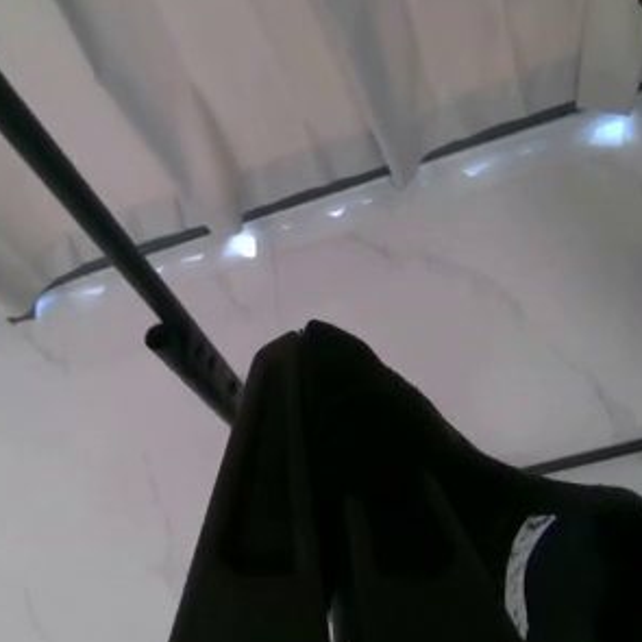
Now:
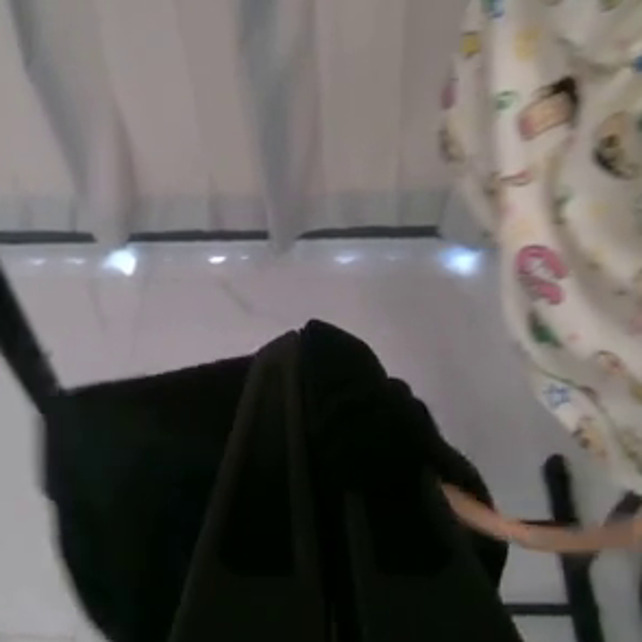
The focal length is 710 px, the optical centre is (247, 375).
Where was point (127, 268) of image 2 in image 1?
[248, 250]
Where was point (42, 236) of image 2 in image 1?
[155, 244]
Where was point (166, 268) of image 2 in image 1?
[288, 238]
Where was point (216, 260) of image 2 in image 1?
[337, 213]
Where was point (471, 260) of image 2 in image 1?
[623, 126]
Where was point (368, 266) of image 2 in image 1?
[505, 169]
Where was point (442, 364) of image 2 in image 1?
[627, 251]
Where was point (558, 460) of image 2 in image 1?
out of view
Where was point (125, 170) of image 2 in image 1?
[220, 150]
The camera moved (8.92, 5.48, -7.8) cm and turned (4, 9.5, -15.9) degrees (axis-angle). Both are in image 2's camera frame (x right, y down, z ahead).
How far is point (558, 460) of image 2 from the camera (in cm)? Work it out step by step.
Same point in image 1: out of view, so can't triangulate
Estimated depth ≈ 125.3 cm
